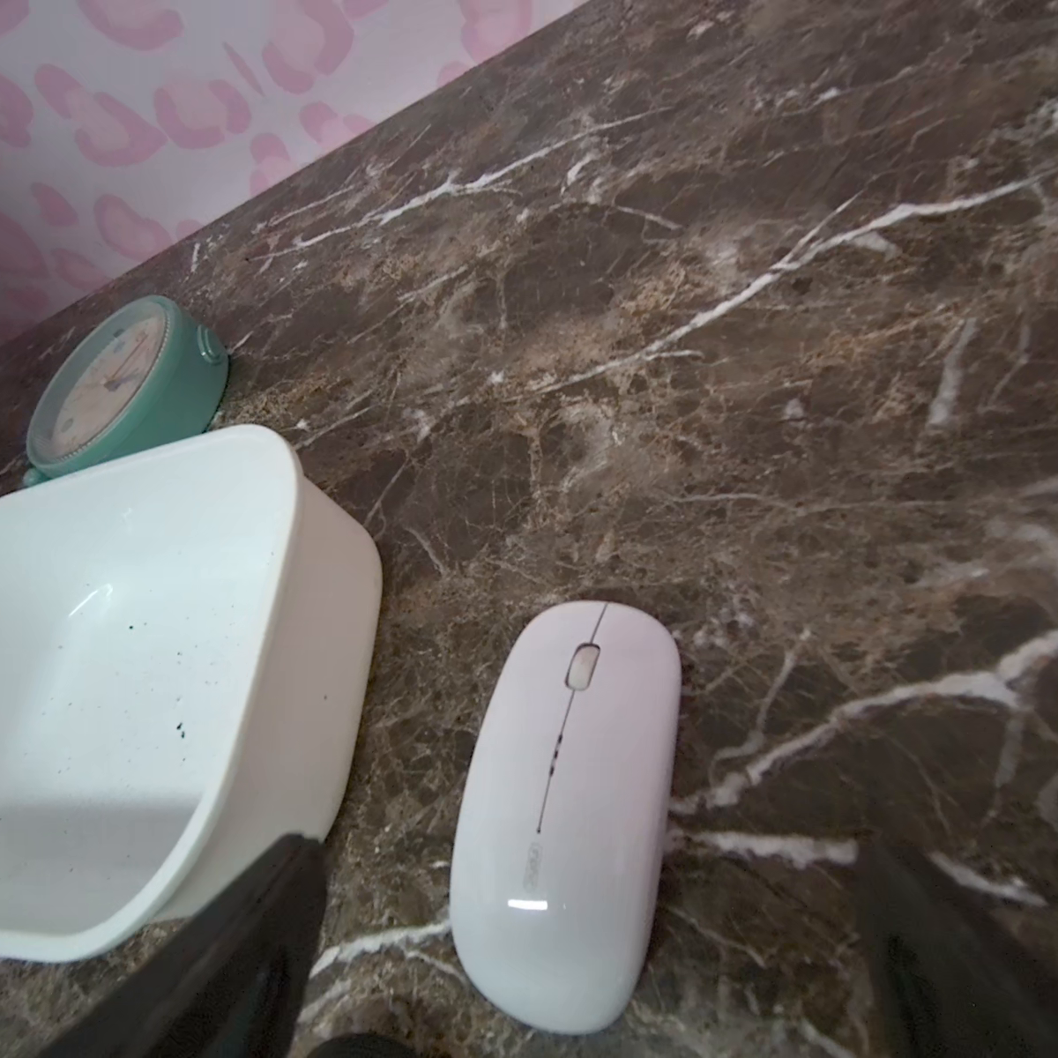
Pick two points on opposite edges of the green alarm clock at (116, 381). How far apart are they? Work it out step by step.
Real span: about 13.3 cm
Edge pixels: (36, 407), (224, 348)
Span in pixels = sqrt((224 - 36)^2 + (407 - 348)^2) = 197 px
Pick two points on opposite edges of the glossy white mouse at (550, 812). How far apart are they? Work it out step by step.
Real span: about 5.8 cm
Edge pixels: (463, 799), (665, 829)
Span in pixels = sqrt((665 - 463)^2 + (829 - 799)^2) = 204 px
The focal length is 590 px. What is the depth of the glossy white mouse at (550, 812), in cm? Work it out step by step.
Depth = focal length * real span / span in pixels = 590 * 5.8 / 204 = 16.8 cm
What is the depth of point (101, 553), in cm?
31.0
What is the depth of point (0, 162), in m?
0.495
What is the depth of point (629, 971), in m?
0.150
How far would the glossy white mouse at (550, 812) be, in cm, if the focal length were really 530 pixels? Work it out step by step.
Depth = focal length * real span / span in pixels = 530 * 5.8 / 204 = 15.1 cm
